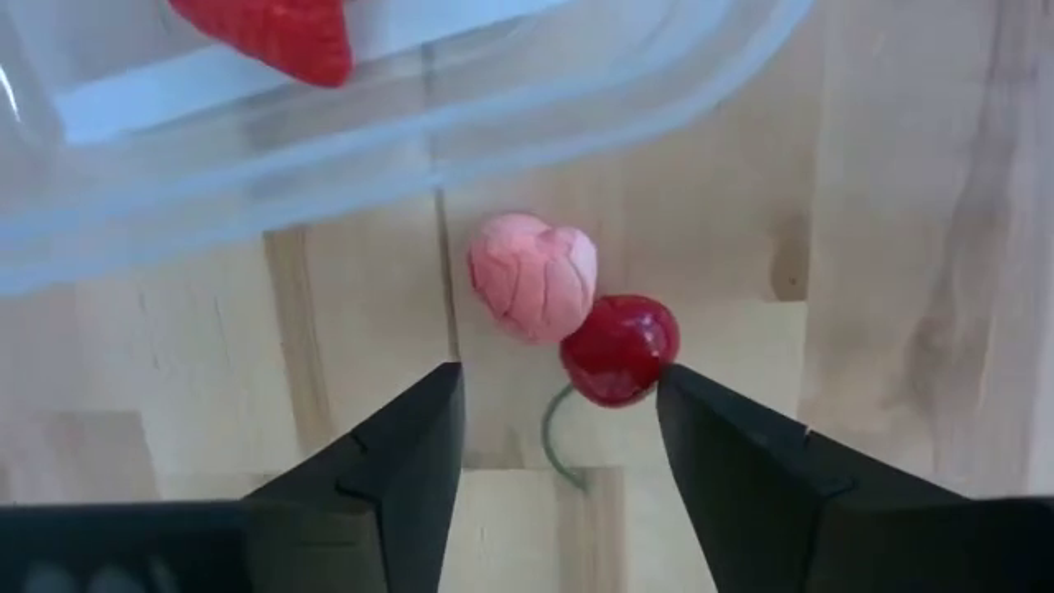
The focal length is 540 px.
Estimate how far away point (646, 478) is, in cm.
14.1
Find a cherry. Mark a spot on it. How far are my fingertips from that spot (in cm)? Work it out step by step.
Where the fingertips would meet: at (577, 385), depth: about 10.9 cm
Cherry: at (621, 350), depth: about 11.6 cm
Ahead = object depth - fingertip depth = 11.6 - 10.9 = 0.7 cm
Right of the fingertips: about 1.0 cm
Down from the fingertips: about -0.6 cm
Straight-line distance = sqrt(ahead^2 + right^2 + down^2) = sqrt(0.7^2 + 1.0^2 + (-0.6)^2) = 1.4 cm
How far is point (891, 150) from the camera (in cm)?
11.8
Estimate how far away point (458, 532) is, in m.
0.148
